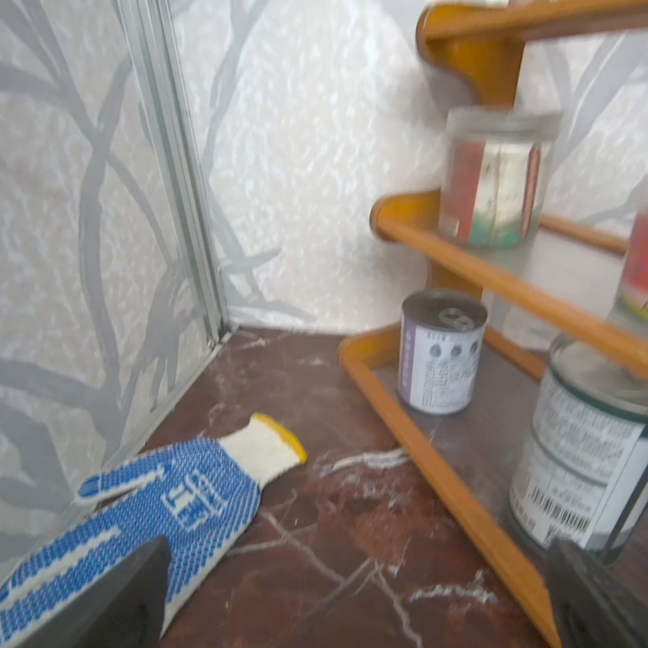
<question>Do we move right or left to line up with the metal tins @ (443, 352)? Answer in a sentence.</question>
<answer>For the metal tins @ (443, 352), it's right.</answer>
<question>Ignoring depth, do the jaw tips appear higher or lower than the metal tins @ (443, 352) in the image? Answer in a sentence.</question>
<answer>The jaw tips are lower in the image.</answer>
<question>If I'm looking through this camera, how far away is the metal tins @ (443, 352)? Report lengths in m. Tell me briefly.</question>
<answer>Close to 0.325 metres.</answer>
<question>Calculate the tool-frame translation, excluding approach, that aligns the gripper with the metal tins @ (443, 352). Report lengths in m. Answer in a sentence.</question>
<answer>Move the gripper 0.075 metres to the right and 0.066 metres down.</answer>
